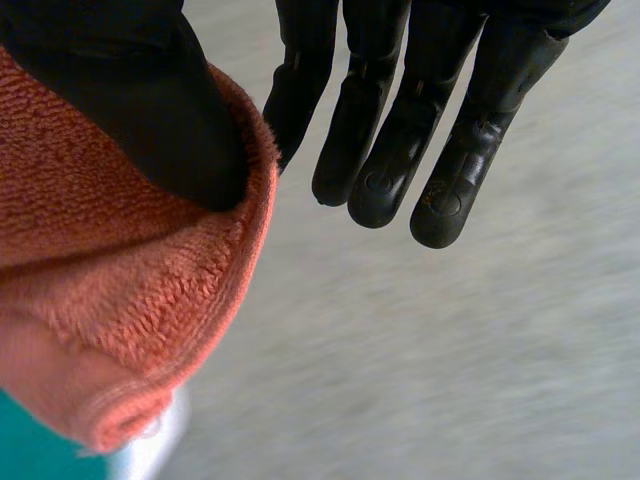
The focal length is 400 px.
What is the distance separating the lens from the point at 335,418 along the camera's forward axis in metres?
0.614

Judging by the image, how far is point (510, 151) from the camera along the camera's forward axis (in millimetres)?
542

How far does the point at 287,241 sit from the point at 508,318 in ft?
1.127

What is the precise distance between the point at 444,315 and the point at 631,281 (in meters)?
0.269

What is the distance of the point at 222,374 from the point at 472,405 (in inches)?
15.27

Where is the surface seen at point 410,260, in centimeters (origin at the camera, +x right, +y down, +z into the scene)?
(13.6, 3.4, 57.1)

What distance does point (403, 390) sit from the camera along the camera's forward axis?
0.601m

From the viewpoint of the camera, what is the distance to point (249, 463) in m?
0.633

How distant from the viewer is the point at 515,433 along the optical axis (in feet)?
1.974

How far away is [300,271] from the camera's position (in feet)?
1.909

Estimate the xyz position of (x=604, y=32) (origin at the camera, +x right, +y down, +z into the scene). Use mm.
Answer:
(378, -269, 513)

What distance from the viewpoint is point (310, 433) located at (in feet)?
2.033

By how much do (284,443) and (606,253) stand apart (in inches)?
22.04

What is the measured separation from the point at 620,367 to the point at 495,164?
35.8cm

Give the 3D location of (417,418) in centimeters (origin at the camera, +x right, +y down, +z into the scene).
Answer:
(15.6, 28.1, 60.6)

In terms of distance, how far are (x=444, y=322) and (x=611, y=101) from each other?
0.377 meters

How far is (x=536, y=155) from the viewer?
54.1 centimetres

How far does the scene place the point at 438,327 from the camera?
58.3 cm
